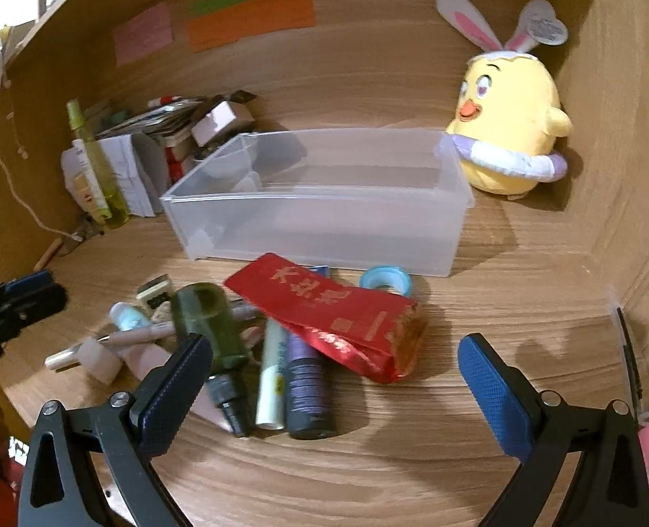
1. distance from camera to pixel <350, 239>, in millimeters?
220 mm
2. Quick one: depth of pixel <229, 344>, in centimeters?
15.8 cm
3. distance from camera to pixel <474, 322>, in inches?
7.4 in
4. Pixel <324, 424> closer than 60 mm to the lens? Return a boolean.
False
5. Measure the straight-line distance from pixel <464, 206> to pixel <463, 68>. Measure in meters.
0.289 m
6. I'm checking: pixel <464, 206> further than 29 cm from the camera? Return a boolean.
False
